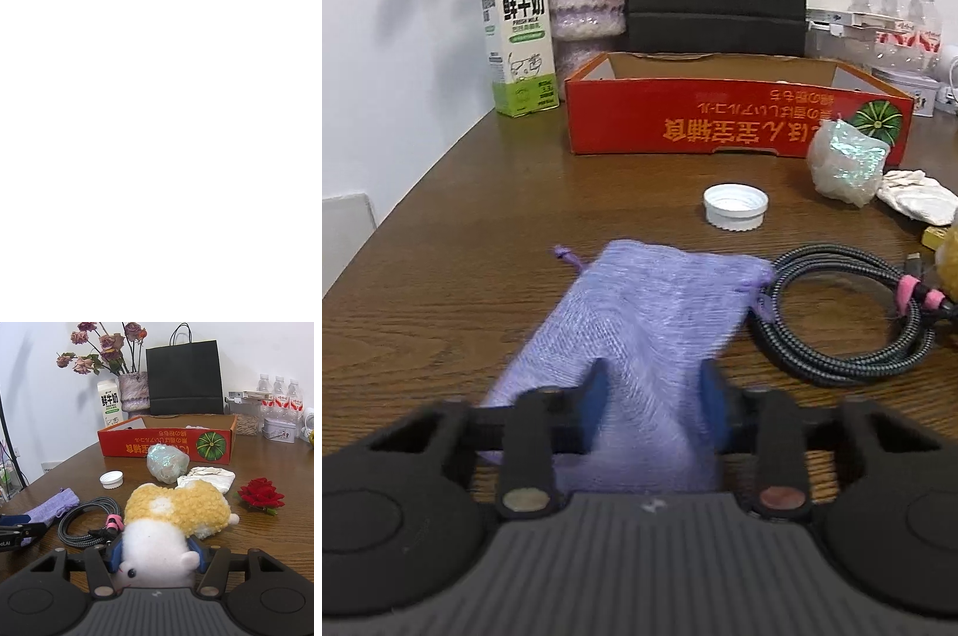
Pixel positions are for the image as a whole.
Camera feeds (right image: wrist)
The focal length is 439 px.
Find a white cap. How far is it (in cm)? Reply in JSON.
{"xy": [735, 205], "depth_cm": 26.7}
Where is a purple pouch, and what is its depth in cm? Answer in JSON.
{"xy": [641, 337], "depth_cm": 16.9}
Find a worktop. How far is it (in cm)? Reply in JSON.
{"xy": [482, 202], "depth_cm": 31.6}
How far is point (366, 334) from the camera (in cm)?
19.4
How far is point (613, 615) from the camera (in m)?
0.04
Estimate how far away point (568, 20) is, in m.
0.51
